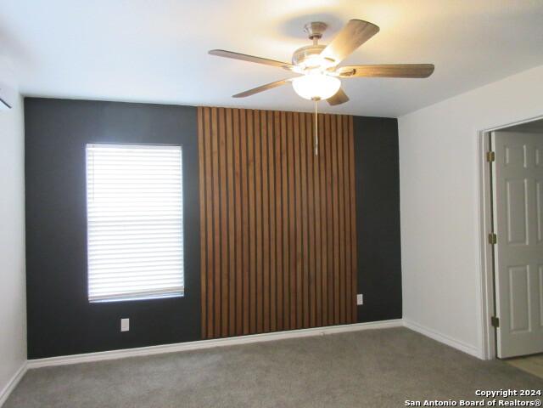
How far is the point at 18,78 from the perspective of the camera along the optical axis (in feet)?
9.61

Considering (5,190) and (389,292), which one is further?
(389,292)

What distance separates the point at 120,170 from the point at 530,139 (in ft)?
12.6

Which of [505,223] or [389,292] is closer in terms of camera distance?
[505,223]

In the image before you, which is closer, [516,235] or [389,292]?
[516,235]

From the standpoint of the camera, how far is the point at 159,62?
2654mm

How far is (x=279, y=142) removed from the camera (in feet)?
13.4

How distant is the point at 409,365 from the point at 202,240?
2214mm

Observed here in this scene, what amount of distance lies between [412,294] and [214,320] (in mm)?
2227

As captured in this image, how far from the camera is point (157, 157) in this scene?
376 cm

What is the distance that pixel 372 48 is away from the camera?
246 cm

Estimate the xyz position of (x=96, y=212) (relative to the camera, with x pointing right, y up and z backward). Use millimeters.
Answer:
(-1647, -84, -3574)

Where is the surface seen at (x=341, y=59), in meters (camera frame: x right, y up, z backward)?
(0.36, 0.74, -1.95)

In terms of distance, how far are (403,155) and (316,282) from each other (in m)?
1.78

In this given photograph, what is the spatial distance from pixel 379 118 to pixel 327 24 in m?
2.51

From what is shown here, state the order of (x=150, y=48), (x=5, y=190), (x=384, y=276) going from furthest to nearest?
(x=384, y=276) → (x=5, y=190) → (x=150, y=48)

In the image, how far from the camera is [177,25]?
2.12 m

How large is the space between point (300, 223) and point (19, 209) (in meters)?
2.62

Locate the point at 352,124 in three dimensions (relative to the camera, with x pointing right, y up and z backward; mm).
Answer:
(923, 904, -4332)

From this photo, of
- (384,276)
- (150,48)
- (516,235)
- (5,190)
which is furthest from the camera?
(384,276)

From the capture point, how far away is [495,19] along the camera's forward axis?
82.7 inches

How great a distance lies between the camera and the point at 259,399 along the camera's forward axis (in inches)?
109

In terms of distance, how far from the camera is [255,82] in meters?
3.07
